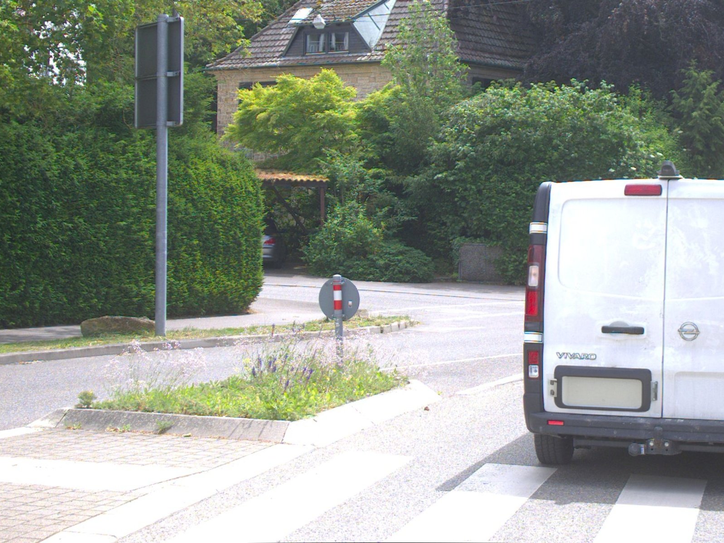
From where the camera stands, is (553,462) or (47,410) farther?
(47,410)

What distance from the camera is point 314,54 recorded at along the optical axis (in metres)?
53.9

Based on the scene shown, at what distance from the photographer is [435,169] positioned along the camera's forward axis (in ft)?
146

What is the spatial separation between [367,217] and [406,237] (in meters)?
1.62

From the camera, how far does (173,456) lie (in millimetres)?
10519

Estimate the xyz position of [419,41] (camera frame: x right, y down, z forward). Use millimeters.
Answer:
(1724, -6888, 46819)

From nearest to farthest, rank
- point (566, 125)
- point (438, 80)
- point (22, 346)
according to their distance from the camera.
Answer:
point (22, 346) < point (566, 125) < point (438, 80)

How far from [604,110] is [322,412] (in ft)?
107

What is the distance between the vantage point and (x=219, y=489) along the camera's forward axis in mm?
9148

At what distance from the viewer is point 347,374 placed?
554 inches

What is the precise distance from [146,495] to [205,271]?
1877cm

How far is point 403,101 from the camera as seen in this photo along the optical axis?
44.7 metres

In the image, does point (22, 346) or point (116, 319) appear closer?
point (22, 346)

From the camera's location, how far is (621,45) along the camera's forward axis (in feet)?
154

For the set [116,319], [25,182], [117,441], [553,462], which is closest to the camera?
[553,462]

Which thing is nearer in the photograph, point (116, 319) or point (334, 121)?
point (116, 319)

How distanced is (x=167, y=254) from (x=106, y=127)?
7.85 ft

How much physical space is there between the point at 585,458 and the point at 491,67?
1643 inches

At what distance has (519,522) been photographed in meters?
8.54

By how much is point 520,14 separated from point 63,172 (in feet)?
106

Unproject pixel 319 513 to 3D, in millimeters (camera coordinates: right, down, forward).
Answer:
(-236, 1344, 8685)

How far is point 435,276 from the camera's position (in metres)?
42.1

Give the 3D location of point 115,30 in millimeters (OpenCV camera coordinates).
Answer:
(-3463, -3352, 21784)
